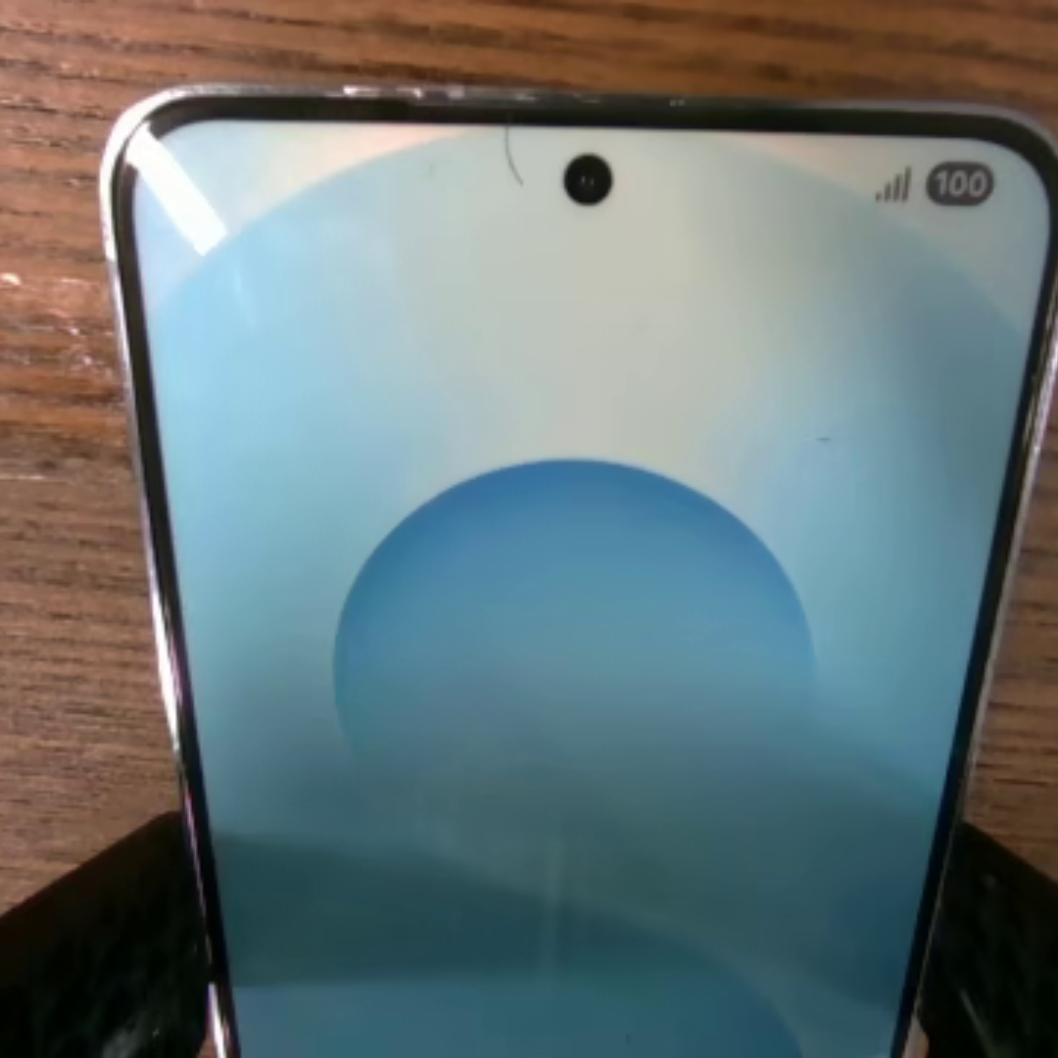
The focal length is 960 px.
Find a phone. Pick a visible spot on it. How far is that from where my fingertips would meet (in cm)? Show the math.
Where the fingertips would meet: at (562, 868), depth ≈ 9.5 cm
Phone: at (592, 354), depth ≈ 7.2 cm
Ahead = object depth - fingertip depth = 7.2 - 9.5 = -2.3 cm
Right of the fingertips ≈ 0.2 cm
Down from the fingertips ≈ -4.7 cm
Total distance = sqrt(ahead^2 + right^2 + down^2) = sqrt((-2.3)^2 + 0.2^2 + (-4.7)^2) = 5.2 cm
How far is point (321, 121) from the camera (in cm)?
6.7
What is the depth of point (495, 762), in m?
0.08
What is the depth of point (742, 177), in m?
0.07
